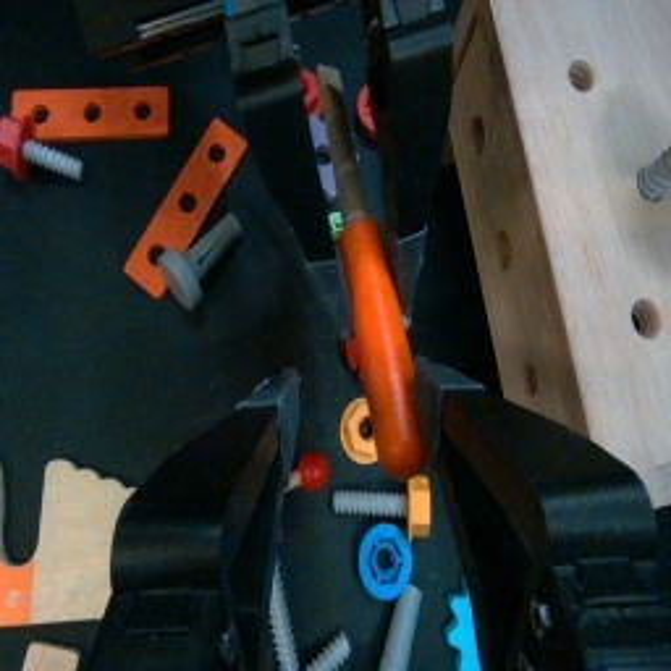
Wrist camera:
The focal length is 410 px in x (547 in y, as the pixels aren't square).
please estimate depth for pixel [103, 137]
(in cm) About 29.8 centimeters.
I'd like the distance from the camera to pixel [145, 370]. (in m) About 0.269 meters.
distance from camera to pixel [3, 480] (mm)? About 247 millimeters.
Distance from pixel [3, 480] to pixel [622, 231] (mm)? About 351 millimeters.
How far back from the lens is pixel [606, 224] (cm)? About 18.3 centimeters.
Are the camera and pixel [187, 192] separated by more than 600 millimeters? Nope.
